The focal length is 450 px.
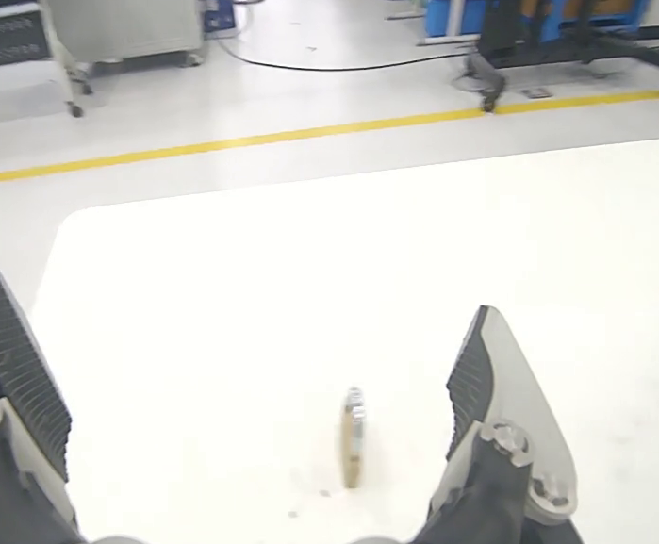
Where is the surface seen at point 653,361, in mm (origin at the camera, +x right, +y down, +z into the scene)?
(233, 65, 352)

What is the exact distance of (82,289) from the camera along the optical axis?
38.5cm

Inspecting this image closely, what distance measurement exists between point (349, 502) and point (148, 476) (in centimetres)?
12.9

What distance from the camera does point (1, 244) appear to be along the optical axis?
4.858 ft

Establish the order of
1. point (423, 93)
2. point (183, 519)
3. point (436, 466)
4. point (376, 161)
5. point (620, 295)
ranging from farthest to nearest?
1. point (423, 93)
2. point (376, 161)
3. point (620, 295)
4. point (436, 466)
5. point (183, 519)

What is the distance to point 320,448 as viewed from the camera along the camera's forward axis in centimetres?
29.5

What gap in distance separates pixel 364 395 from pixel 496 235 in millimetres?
220

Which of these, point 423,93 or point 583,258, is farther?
point 423,93

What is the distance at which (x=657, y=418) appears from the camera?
0.319 m

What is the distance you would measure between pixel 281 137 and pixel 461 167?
1.679m

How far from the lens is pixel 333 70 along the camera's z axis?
2.675 metres

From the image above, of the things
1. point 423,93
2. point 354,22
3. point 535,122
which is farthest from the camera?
point 354,22

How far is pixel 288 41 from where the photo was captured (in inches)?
122.35

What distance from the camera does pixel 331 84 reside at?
8.187 ft

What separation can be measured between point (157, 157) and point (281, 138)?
1.866 ft

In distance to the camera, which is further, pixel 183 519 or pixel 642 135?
pixel 642 135

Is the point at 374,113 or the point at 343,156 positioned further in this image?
the point at 374,113

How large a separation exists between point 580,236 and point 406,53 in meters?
2.736

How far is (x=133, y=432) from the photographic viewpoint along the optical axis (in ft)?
0.965

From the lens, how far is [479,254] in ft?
1.418

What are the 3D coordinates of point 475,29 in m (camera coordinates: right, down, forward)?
(0.904, -1.509, 2.975)

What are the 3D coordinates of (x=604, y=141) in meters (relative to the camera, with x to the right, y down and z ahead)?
(1.127, -0.535, 2.021)

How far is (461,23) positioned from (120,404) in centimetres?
325.8
